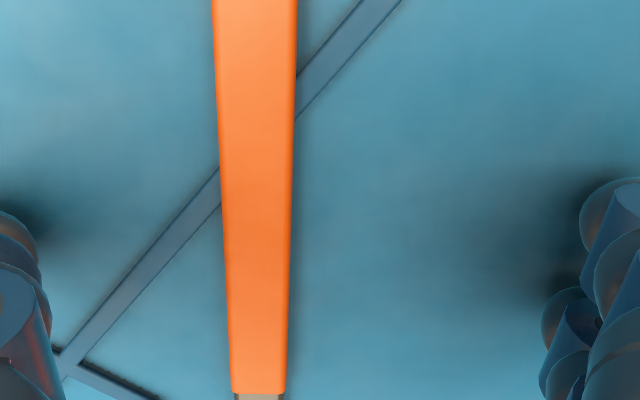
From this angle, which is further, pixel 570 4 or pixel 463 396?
pixel 463 396

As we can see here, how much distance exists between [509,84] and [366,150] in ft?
0.110

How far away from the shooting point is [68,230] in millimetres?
118

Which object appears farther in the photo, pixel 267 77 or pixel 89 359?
pixel 89 359

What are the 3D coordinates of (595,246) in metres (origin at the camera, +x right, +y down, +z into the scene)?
(0.056, 0.009, 0.097)

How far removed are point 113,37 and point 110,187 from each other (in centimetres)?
3.5

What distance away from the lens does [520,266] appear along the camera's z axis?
0.127 metres

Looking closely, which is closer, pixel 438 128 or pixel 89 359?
pixel 438 128

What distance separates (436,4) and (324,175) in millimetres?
43

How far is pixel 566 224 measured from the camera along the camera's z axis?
121mm

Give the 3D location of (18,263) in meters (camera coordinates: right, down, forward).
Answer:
(-0.059, 0.012, 0.094)

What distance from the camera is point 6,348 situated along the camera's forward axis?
68 millimetres

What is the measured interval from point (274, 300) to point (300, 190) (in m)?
0.030

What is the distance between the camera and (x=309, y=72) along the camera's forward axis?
98mm

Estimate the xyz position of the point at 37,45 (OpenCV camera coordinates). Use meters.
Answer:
(-0.057, -0.031, 0.097)

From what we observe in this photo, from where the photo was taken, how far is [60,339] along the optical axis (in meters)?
0.135

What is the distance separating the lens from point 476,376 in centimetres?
14.7

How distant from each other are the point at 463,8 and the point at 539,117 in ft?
0.100

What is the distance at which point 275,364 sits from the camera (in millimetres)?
132

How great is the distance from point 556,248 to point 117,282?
0.378 feet

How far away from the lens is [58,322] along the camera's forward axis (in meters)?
0.132
